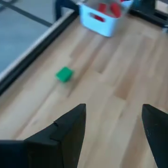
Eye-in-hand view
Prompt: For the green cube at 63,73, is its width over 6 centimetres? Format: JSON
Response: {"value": false}

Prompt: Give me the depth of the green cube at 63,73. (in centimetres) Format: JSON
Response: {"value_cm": 39.7}

